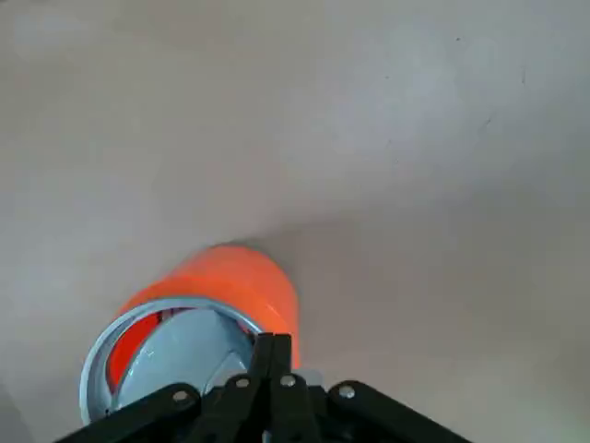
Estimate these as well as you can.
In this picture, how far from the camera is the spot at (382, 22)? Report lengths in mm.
Approximately 450 mm.

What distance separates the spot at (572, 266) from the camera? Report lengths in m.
Looks like 0.477 m.

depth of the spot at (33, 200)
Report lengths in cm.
It's about 47.2 cm away.

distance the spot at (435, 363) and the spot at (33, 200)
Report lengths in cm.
About 58.8 cm apart.

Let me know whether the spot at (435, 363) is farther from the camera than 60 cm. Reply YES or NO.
NO

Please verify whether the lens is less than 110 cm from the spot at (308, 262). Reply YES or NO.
YES

